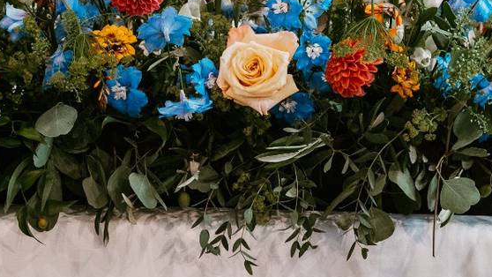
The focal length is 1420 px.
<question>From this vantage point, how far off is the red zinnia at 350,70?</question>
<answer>In this image, the depth of the red zinnia at 350,70 is roughly 1.20 meters.</answer>
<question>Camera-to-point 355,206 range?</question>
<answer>The image puts point 355,206 at a depth of 1.28 meters.</answer>
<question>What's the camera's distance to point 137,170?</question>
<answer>Point 137,170 sits 1.28 meters from the camera.</answer>
